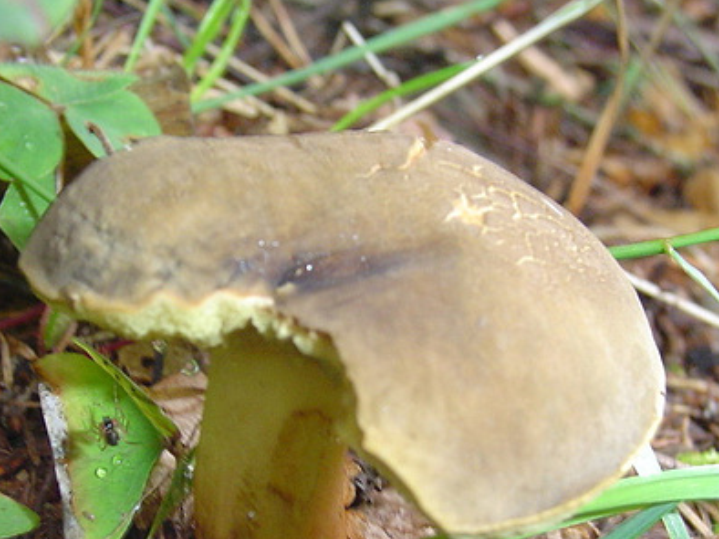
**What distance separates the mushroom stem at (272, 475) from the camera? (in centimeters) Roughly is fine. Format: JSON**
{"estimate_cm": 12}

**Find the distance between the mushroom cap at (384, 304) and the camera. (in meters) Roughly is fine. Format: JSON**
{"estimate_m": 0.10}

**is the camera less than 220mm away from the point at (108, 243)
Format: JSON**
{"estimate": true}

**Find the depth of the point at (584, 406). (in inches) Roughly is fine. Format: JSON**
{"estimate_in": 4}

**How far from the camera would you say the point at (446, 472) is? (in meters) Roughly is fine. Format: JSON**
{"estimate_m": 0.09}

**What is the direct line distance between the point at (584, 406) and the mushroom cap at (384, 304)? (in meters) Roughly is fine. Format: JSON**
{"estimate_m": 0.02}

